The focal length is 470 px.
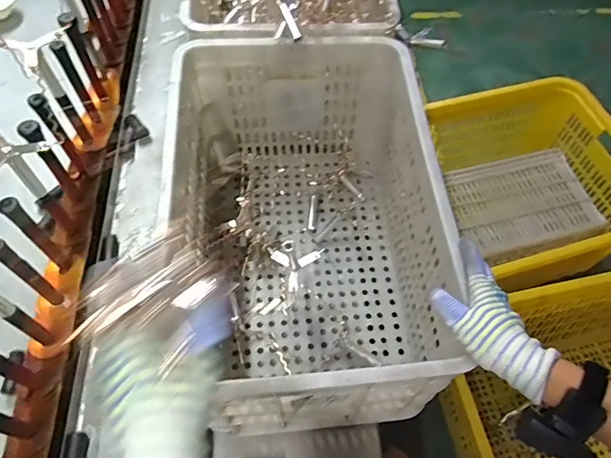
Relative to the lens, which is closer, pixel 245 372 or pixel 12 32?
pixel 245 372

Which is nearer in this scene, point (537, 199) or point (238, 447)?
point (238, 447)

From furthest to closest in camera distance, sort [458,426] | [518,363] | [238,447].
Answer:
[458,426]
[238,447]
[518,363]

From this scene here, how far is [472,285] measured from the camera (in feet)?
1.644

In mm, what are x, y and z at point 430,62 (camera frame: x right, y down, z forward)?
(517, -690, 1917)

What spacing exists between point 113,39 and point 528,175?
3.514 feet

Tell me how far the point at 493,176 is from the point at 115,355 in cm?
119.7

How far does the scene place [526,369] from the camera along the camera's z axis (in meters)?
0.438

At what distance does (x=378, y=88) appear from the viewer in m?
0.813

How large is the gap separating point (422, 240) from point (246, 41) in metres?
0.405

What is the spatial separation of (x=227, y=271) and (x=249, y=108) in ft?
0.948

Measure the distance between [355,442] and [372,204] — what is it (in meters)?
0.432

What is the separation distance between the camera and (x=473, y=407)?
95.0cm

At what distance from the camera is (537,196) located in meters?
1.268

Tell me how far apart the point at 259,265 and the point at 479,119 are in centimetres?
102.2

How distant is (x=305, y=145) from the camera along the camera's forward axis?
93.3 cm

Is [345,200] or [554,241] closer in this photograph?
[345,200]

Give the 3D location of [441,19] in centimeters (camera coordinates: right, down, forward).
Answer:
(57.8, -88.9, 196.7)

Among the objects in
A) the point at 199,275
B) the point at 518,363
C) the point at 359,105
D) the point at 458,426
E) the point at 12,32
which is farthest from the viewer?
the point at 458,426

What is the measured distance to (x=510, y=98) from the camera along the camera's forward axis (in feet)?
4.636

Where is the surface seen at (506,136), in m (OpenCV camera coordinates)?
(0.672, -0.310, 1.533)

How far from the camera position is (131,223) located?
709 mm

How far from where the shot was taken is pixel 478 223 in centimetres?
126.2
